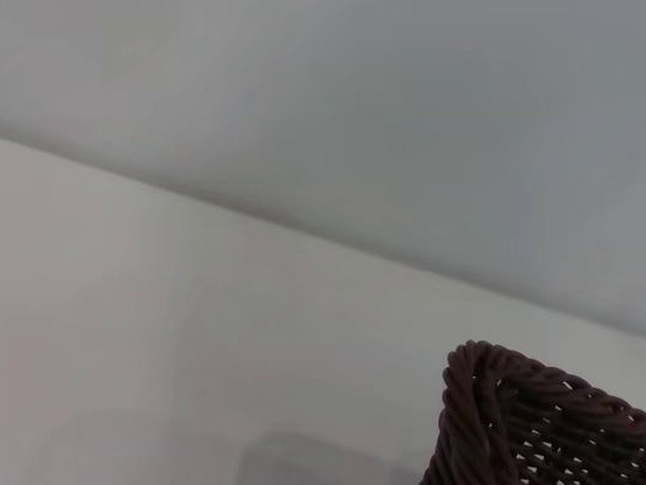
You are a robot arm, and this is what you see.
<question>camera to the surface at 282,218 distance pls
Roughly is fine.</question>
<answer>The surface at 282,218 has a depth from the camera of 51 centimeters.</answer>
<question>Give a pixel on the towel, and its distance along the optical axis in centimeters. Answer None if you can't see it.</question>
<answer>None</answer>
